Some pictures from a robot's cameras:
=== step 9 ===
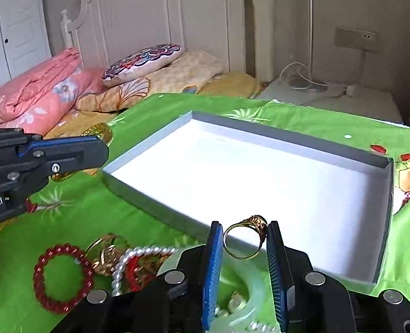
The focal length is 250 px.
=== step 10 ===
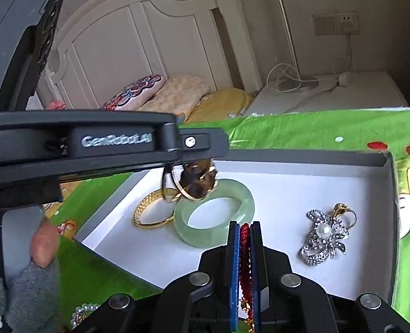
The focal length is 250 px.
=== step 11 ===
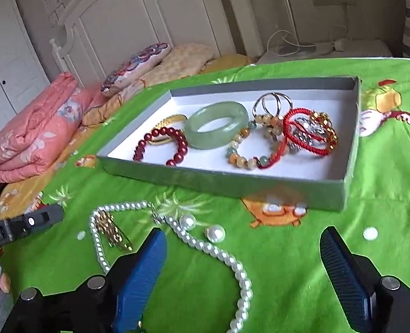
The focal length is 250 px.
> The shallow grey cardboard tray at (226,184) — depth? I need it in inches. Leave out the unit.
8.0
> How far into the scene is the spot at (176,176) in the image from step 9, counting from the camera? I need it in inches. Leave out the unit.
11.9
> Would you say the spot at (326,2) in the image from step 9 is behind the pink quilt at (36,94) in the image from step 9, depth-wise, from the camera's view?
no
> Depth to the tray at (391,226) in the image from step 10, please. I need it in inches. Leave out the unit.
5.6
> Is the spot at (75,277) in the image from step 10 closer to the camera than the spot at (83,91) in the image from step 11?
yes
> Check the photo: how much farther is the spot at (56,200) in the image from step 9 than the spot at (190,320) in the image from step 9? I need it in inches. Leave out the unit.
9.4
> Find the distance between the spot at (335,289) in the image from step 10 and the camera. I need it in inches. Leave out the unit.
5.6
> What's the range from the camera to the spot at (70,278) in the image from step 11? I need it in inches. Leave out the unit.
8.3
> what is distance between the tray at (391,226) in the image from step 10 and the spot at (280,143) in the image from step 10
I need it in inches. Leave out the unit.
7.5
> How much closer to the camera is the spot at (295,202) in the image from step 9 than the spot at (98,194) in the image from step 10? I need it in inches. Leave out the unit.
5.4
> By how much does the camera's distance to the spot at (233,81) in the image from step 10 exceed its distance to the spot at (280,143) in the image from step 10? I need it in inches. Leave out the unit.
29.5
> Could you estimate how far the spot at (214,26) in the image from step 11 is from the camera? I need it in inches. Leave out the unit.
40.8
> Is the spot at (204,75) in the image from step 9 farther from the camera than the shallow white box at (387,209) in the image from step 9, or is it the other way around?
spot at (204,75) in the image from step 9
